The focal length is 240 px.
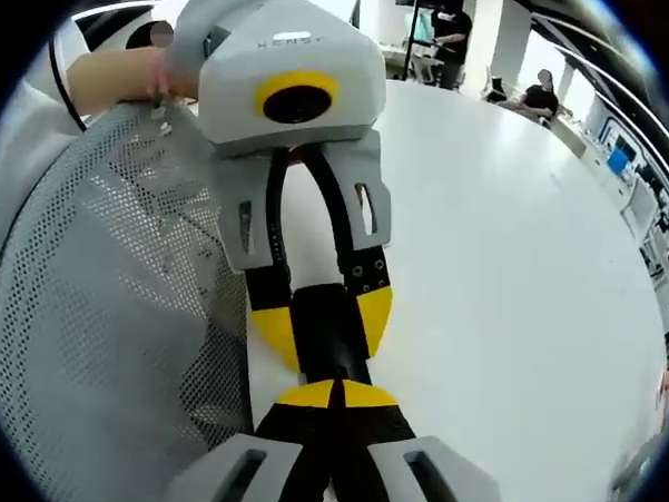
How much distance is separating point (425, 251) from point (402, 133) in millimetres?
229

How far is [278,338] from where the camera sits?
5.08 inches

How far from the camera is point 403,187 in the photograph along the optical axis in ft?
0.802

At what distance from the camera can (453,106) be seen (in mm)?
467

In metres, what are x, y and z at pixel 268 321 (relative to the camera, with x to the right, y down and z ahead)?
(-0.037, 0.039, 0.125)

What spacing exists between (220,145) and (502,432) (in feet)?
0.821

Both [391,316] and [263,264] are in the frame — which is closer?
[263,264]

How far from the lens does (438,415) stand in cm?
11.9

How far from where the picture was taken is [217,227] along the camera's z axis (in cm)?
10.6

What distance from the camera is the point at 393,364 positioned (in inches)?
5.57

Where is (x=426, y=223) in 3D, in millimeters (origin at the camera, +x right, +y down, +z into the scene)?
(89, -28, 215)

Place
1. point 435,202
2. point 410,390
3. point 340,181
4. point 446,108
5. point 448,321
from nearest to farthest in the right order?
point 340,181, point 410,390, point 448,321, point 435,202, point 446,108

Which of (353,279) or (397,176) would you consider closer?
(353,279)

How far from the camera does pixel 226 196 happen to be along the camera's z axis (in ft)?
0.338

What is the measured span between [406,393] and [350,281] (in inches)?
3.41

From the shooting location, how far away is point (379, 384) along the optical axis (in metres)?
0.134

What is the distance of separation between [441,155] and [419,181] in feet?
0.303

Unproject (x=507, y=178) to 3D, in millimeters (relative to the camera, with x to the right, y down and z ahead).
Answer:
(268, -119, 283)

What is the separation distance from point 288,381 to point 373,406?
0.076m

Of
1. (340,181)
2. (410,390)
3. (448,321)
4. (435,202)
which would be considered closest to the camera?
(340,181)

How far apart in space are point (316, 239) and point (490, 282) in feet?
0.531

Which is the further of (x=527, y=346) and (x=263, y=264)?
(x=527, y=346)

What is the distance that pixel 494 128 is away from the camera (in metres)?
0.416
